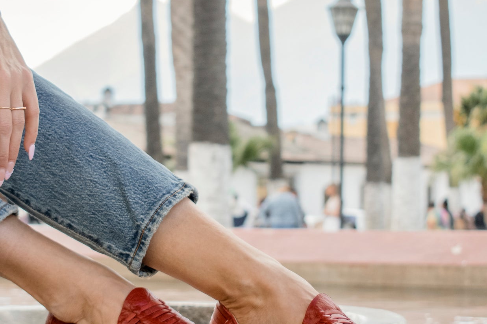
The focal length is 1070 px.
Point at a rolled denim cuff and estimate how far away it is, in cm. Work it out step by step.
Pixel: (155, 223)
Edges: (131, 271), (185, 182)
Span in pixels = sqrt((185 - 131)**2 + (271 - 182)**2) = 104 px
Real span ~ 12.2 cm
Depth = focal length * real span / span in pixels = 1070 * 12.2 / 104 = 125.5 cm
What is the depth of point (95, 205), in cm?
127.2
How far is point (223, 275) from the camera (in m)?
1.28
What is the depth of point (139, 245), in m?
1.26
